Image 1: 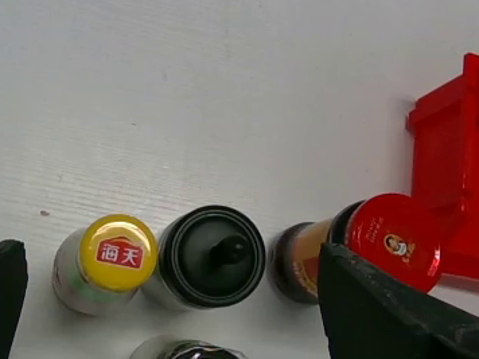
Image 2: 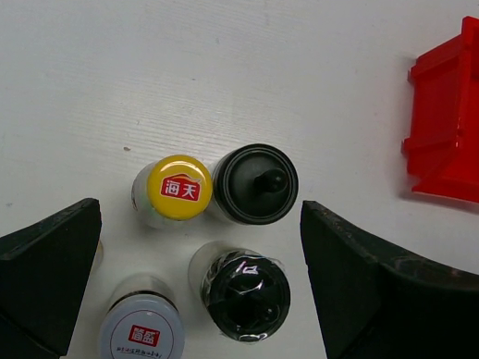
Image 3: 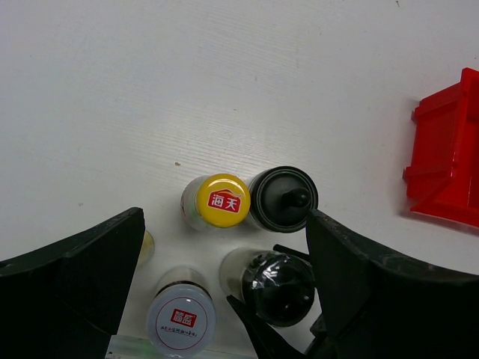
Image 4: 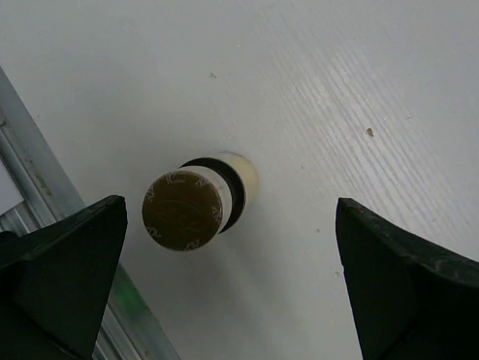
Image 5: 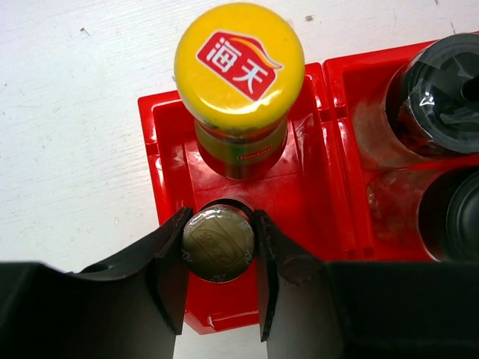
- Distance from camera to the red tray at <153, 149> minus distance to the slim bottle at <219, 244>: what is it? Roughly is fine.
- 71 mm
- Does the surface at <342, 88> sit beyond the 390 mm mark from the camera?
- no
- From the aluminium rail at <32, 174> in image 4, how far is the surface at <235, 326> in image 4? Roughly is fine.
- 197 mm
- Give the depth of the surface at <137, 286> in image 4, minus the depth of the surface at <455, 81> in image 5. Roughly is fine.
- 142 mm
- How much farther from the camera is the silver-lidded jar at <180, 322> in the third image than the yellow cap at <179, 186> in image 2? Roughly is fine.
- 73 mm
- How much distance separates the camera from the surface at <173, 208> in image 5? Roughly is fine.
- 189 mm
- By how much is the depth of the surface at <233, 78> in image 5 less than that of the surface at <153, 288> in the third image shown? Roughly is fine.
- 268 mm
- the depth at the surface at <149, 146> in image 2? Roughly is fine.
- 358 mm
